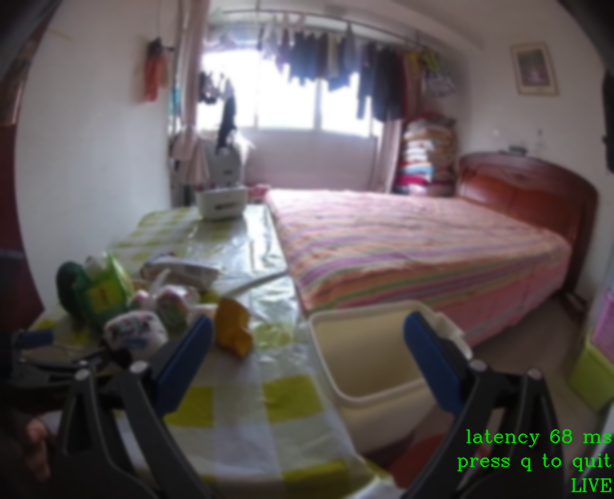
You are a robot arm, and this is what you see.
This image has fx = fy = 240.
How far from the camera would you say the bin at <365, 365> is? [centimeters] The camera is 35.7 cm from the bin at <365, 365>.
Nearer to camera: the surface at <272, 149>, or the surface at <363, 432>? The surface at <363, 432> is closer to the camera.
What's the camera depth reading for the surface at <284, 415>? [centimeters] Somewhere near 19.1 cm.
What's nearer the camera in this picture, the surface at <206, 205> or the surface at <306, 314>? The surface at <306, 314> is the nearer one.
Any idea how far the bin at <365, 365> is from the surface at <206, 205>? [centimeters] They're about 75.8 cm apart.
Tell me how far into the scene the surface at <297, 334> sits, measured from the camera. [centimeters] Somewhere near 31.0 cm.
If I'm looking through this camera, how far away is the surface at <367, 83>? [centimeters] Estimated at 210.6 cm.
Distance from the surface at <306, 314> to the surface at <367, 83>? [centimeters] roughly 269.7 cm
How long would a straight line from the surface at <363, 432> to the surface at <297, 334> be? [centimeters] About 16.8 cm apart.
